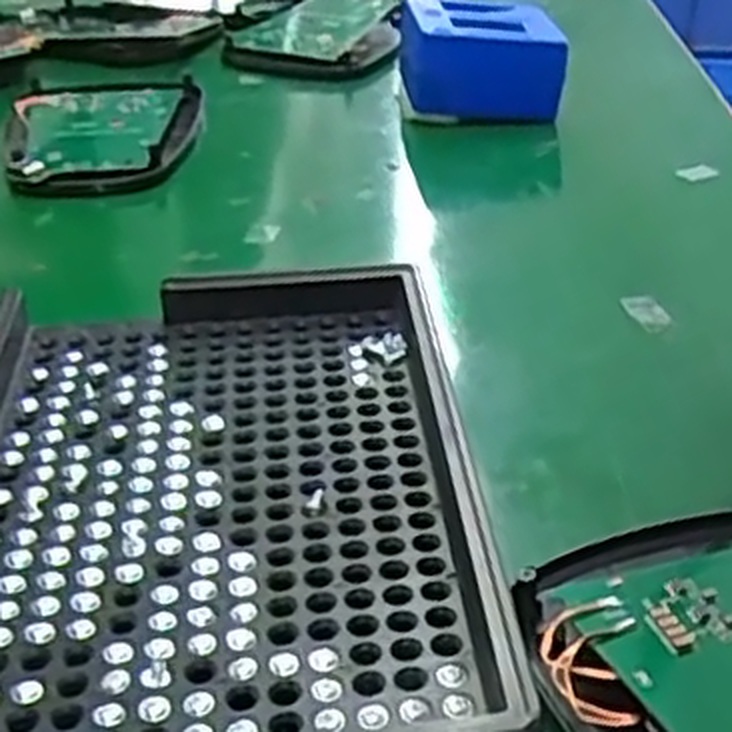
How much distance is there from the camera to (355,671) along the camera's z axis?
17.4 centimetres

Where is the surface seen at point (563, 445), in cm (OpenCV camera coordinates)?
(4.1, 1.6, 24.5)

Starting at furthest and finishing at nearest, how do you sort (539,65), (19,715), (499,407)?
1. (539,65)
2. (499,407)
3. (19,715)

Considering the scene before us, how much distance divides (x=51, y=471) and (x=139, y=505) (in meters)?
0.021

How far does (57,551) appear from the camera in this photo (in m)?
0.202

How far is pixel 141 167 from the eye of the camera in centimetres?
37.7

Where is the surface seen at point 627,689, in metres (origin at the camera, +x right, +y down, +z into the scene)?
(0.039, 0.048, 0.176)

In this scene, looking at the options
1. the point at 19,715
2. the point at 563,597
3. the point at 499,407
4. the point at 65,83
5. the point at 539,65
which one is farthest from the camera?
the point at 65,83

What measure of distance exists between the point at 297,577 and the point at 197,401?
0.058 metres

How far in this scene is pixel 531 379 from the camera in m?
0.269

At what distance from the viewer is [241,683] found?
6.83 inches

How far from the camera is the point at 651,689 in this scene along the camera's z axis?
0.175 metres

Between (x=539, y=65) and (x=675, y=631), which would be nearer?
(x=675, y=631)

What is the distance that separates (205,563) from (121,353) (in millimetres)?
74

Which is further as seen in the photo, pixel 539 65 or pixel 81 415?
pixel 539 65

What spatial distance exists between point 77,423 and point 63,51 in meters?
0.296

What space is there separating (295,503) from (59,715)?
54 millimetres

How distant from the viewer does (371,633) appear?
0.181 m

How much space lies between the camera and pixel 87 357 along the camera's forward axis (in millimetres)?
258

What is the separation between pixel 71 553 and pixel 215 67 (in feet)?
1.052

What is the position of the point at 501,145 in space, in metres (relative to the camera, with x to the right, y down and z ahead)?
(0.047, -0.077, 0.410)

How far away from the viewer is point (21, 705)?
0.173 meters

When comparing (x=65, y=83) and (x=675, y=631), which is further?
(x=65, y=83)
